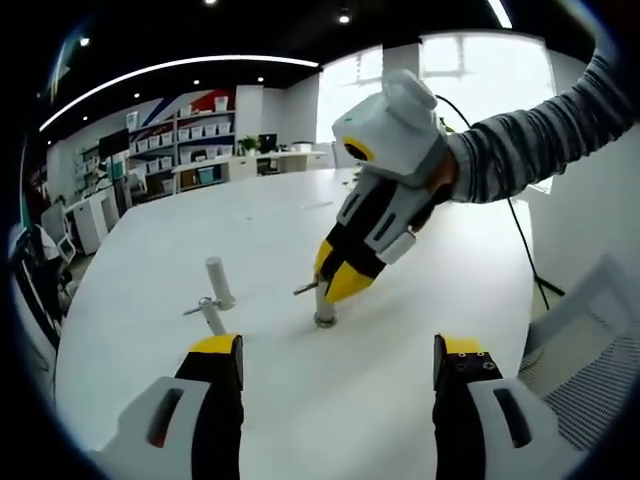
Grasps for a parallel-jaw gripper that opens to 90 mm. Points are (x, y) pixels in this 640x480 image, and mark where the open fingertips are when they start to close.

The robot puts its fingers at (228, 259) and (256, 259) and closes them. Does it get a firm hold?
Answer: No

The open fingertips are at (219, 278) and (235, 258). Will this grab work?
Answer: No

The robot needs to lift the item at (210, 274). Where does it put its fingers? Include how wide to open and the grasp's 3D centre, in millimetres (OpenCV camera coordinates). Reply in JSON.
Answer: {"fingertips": [[203, 286], [234, 277]], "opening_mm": 42, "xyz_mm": [-137, 44, 225]}

